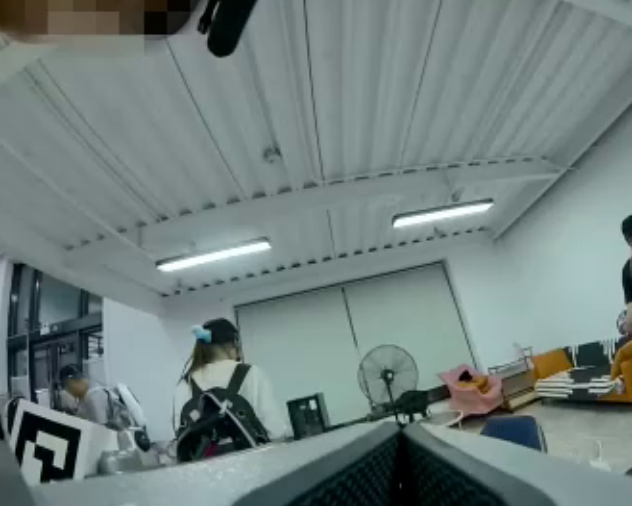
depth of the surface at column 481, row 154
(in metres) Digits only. 2.501
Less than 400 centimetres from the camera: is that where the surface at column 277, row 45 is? Yes.
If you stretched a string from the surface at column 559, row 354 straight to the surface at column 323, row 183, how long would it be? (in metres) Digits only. 3.595
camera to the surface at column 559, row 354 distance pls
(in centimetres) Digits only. 272.3
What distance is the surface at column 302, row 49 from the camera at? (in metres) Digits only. 1.520
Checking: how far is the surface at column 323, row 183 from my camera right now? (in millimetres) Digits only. 2720
